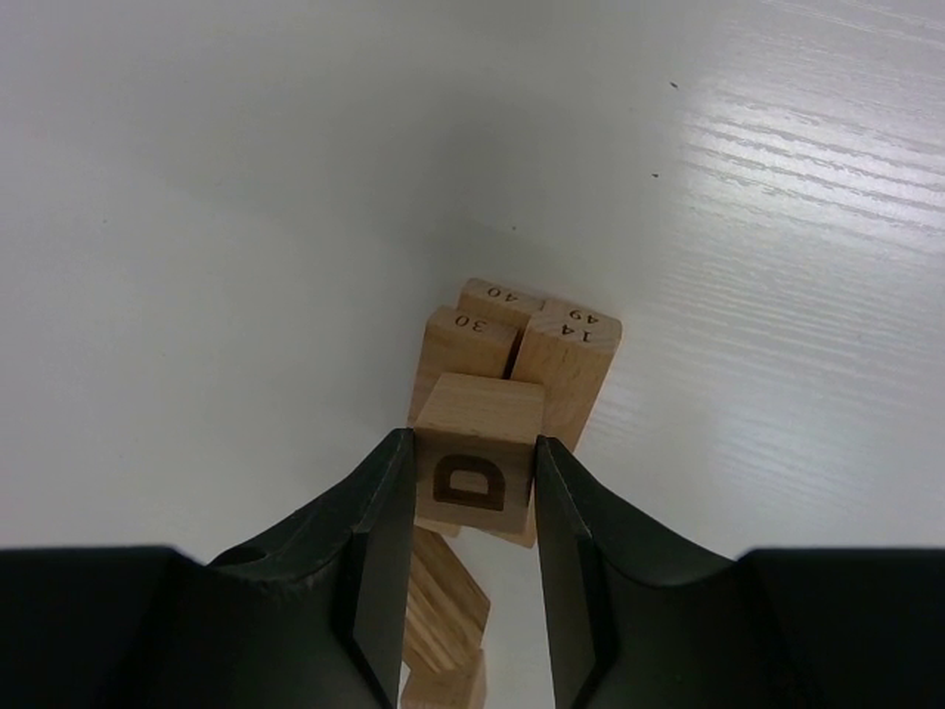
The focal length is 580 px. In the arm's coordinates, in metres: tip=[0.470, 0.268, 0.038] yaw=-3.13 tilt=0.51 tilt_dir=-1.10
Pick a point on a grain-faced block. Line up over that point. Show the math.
Grain-faced block: at (477, 429)
Spot straight below the gripper: (472, 446)
Error right in the picture: about 0.003 m
Error up in the picture: about 0.010 m
Picture right, in the arm's axes = (cos(yaw), sin(yaw)) = (cos(-3.13), sin(-3.13)) = (-1.000, -0.012)
Picture up, in the arm's axes = (-sin(yaw), cos(yaw)) = (0.012, -1.000)
Move = error right * picture right + error up * picture up = 0.003 * (-1.000, -0.012) + 0.010 * (0.012, -1.000) = (-0.003, -0.010) m
New position = tip + move = (0.470, 0.268) + (-0.003, -0.010) = (0.467, 0.258) m
Distance to move = sqrt((-0.003)^2 + (-0.010)^2) = 0.010 m
Lined up before the move (within 0.02 m)? 0.010 < 0.02, so yes
